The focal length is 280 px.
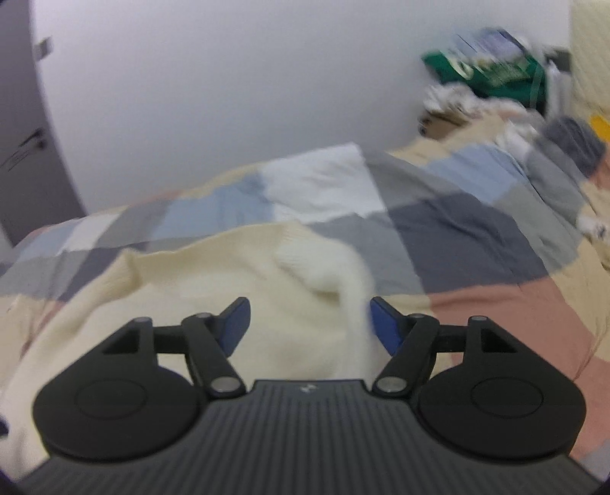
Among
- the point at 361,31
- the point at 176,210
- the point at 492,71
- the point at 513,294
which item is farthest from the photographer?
the point at 361,31

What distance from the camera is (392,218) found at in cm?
38.1

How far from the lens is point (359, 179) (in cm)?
43.3

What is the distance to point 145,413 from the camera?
4.3 centimetres

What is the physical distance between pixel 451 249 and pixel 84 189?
4.723 ft

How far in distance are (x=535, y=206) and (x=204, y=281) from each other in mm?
469

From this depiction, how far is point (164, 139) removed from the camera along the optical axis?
3.140 ft

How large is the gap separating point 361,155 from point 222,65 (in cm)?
73.6

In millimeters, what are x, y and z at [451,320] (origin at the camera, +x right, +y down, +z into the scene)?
(138, 80, 245)

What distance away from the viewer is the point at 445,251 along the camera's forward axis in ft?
1.034

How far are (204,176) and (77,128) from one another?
0.668 metres

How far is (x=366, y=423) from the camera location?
46 millimetres

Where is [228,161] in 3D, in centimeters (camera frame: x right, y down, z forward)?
(-31.6, -29.8, 103.7)

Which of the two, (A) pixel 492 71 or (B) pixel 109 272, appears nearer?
(B) pixel 109 272

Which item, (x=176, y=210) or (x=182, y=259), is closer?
(x=182, y=259)

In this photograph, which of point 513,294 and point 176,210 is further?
point 176,210

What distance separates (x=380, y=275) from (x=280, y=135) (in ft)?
2.726

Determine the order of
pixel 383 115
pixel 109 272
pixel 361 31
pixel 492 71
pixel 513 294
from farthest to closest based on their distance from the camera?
pixel 383 115 > pixel 361 31 > pixel 492 71 > pixel 109 272 > pixel 513 294

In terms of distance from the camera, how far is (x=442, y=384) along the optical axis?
5.4cm

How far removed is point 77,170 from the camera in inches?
37.66

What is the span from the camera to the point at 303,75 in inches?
34.80

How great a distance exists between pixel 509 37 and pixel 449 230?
0.938 meters

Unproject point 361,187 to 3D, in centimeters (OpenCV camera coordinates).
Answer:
(8.0, -7.8, 42.8)
